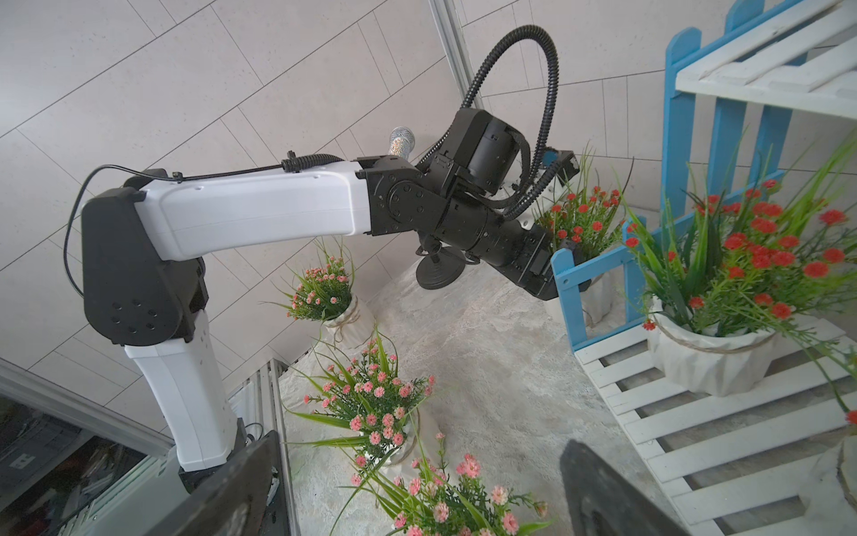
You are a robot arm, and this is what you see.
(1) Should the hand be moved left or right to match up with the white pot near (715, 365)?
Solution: To grasp the white pot near (715, 365), the jaws have to slide right.
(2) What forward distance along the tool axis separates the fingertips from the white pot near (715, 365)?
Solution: Looking down the gripper's axis, the fingertips are behind the white pot near (715, 365) by 154 millimeters.
